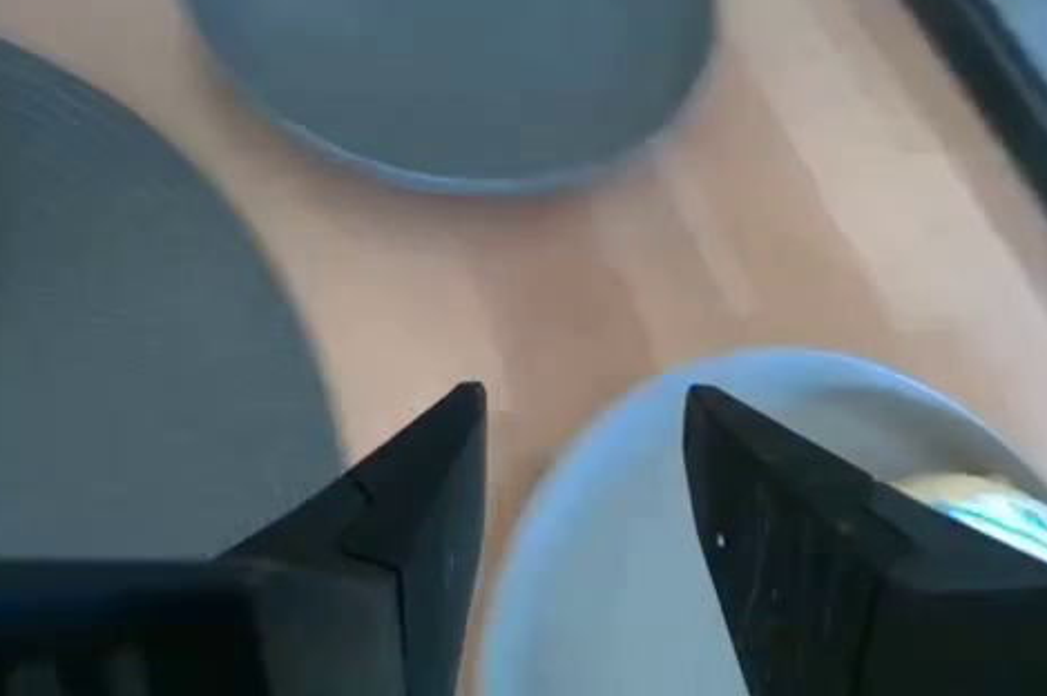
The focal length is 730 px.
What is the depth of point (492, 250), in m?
0.234
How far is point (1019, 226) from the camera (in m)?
0.288
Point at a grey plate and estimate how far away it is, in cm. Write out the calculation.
Location: (467, 45)
Endpoints: (213, 52), (708, 52)
Size in pixels = 708 - 213 = 495 px
Real size ~ 17.3 cm
Distance from the camera = focal length * real size / size in pixels = 730 * 17.3 / 495 = 25.5 cm
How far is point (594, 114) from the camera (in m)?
0.260
